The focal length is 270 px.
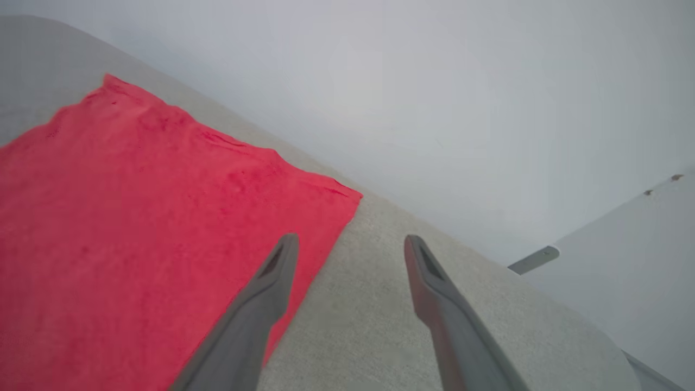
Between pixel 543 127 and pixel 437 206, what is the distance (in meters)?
0.217

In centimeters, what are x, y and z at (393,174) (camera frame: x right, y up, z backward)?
(8.6, 3.9, -50.2)

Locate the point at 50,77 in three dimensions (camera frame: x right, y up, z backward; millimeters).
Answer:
(-366, 146, -314)

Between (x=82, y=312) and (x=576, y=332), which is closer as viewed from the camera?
(x=82, y=312)

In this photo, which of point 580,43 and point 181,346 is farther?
point 580,43

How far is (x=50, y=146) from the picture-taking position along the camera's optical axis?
26.0 centimetres

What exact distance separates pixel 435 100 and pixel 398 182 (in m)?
0.172

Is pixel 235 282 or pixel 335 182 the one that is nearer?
pixel 235 282

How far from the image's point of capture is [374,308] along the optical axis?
25.3 centimetres

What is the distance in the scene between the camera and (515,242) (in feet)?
1.615

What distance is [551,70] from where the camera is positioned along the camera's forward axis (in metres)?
0.295

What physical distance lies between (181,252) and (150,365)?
8.6 cm

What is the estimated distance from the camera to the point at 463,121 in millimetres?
380

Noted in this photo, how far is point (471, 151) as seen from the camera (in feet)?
1.338

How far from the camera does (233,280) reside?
23.3 centimetres

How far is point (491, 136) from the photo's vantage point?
0.377 meters

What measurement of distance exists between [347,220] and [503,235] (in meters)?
0.346

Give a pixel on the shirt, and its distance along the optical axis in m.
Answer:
(135,217), 0.242 m
